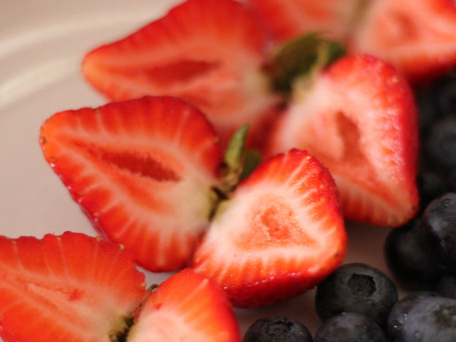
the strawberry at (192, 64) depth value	236mm
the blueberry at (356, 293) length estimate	14mm
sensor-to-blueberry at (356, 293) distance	205mm
